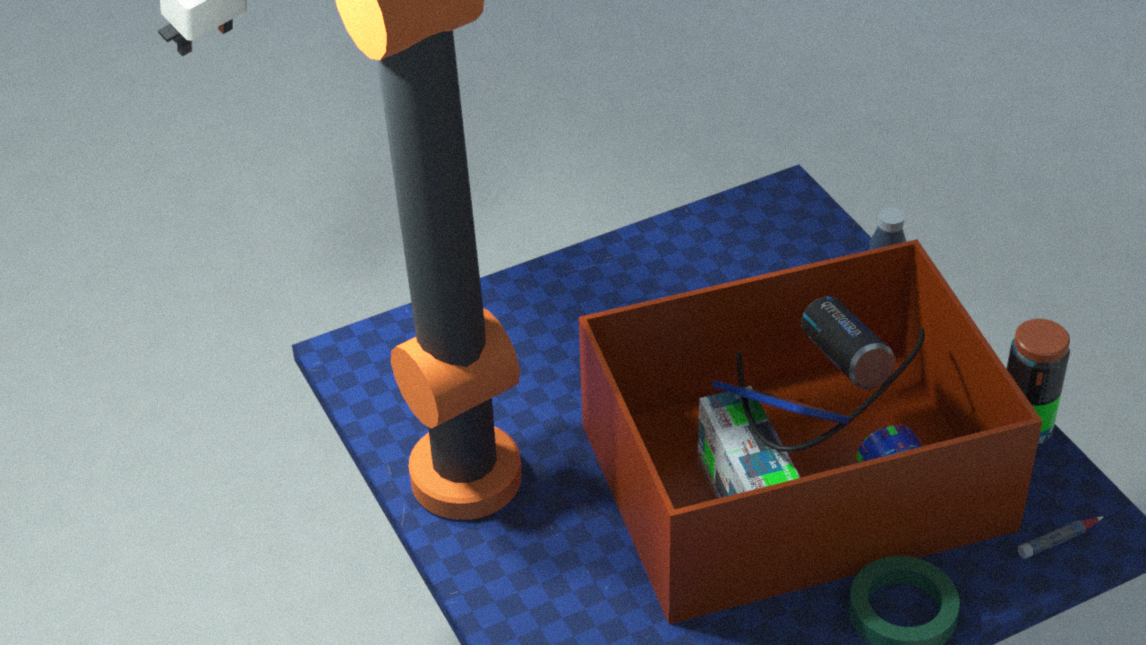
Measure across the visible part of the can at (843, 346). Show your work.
Physical size ≈ 5.2 cm
Edge pixels: (830, 360), (865, 325)
Size in pixels = sqrt((865 - 830)^2 + (360 - 325)^2) = 49 px
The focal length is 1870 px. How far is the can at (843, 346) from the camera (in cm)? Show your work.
Distance from the camera = focal length * physical size / size in pixels = 1870 * 5.2 / 49 = 198.4 cm
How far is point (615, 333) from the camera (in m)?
2.057
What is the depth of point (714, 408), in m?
2.018
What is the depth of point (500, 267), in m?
3.704
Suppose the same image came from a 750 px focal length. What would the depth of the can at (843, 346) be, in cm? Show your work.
Distance from the camera = focal length * physical size / size in pixels = 750 * 5.2 / 49 = 79.6 cm
